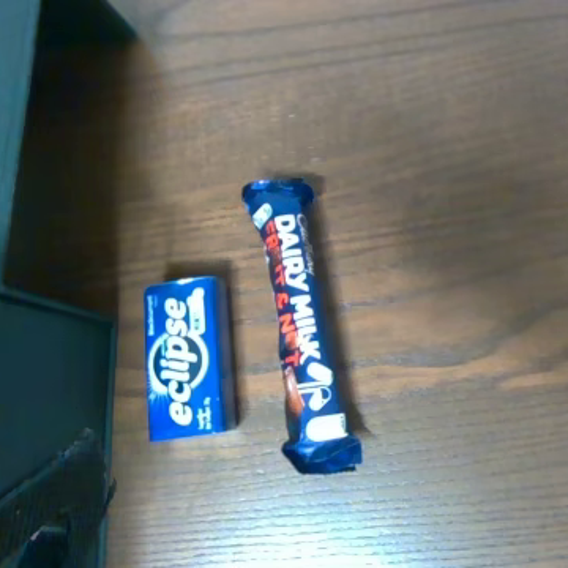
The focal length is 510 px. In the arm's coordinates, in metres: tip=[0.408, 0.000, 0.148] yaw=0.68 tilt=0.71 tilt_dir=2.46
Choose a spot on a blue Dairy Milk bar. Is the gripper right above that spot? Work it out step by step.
Blue Dairy Milk bar: at (297, 322)
Going straight down, the gripper lands at: (406, 439)
Offset right in the image ≈ -0.048 m
Offset up in the image ≈ 0.054 m
Image right, in the arm's axes = (cos(yaw), sin(yaw)) = (cos(0.68), sin(0.68)) = (0.778, 0.629)
Image up, in the arm's axes = (-sin(yaw), cos(yaw)) = (-0.629, 0.778)
Move = offset right × image right + offset up × image up = -0.048 × (0.778, 0.629) + 0.054 × (-0.629, 0.778) = (-0.071, 0.012) m
Goal = tip + move = (0.408, 0.000) + (-0.071, 0.012) = (0.337, 0.012) m
Length of the move = √((-0.071)² + 0.012²) = 0.072 m
Lined up (within 0.02 m)? 0.072 ≥ 0.02, so no
